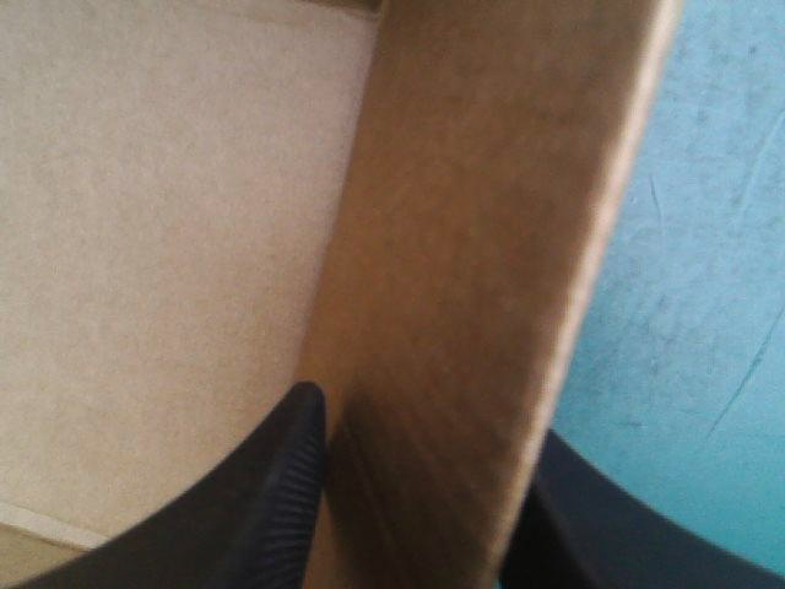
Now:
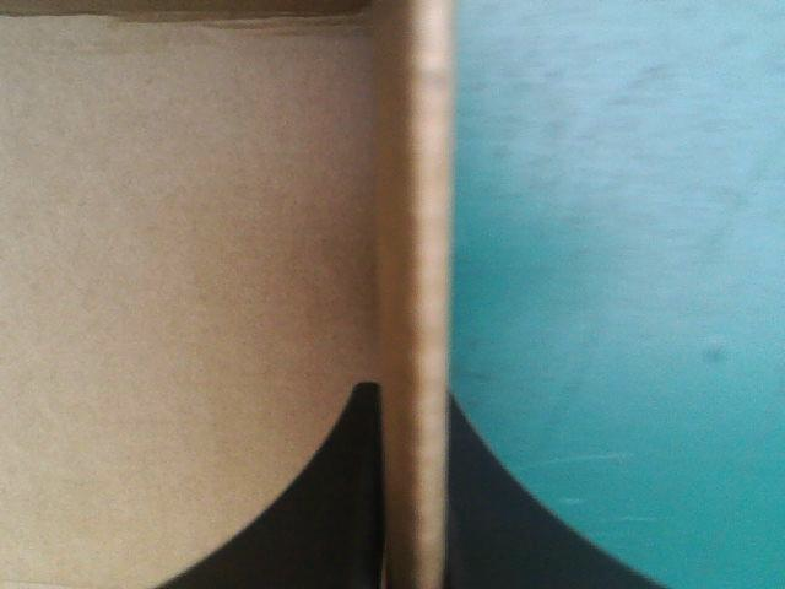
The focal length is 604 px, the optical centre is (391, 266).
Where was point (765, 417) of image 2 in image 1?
out of view
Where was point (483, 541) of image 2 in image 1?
on the gripper
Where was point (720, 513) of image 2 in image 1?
out of view
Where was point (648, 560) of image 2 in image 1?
out of view
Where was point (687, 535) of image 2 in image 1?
out of view
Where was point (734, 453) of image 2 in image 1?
out of view
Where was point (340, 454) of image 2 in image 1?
on the gripper
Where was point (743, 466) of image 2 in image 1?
out of view
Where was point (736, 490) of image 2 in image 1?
out of view
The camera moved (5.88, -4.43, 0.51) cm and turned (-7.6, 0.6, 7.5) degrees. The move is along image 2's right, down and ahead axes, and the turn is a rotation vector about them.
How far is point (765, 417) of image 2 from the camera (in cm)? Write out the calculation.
Match in image 1: out of view, so can't triangulate
Depth by eye ≈ 16.6 cm
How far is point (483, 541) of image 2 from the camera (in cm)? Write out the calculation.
Match in image 1: it moves with the camera, so can't triangulate
Depth by eye ≈ 6.8 cm
